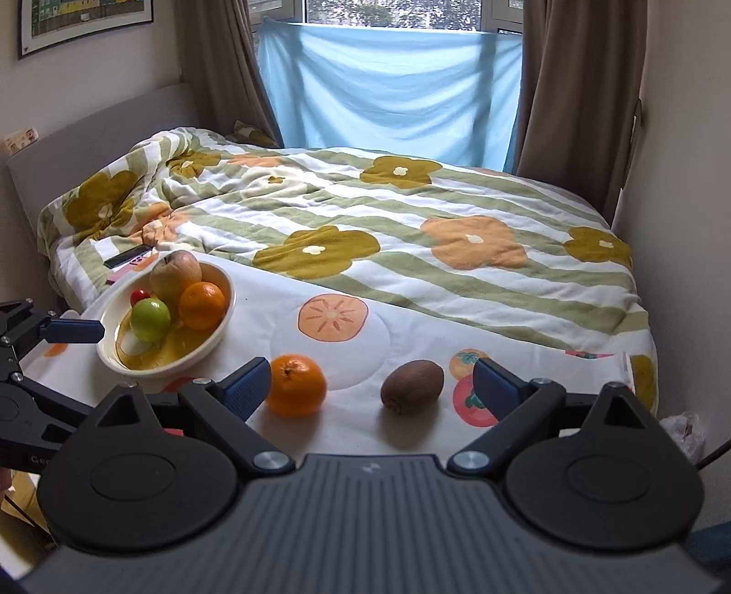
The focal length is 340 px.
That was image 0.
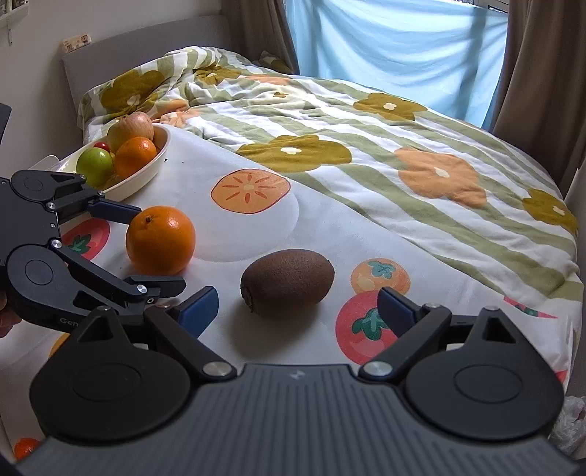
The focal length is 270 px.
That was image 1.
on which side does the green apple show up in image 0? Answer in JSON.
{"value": "left"}
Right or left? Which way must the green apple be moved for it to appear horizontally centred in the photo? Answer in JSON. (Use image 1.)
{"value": "right"}
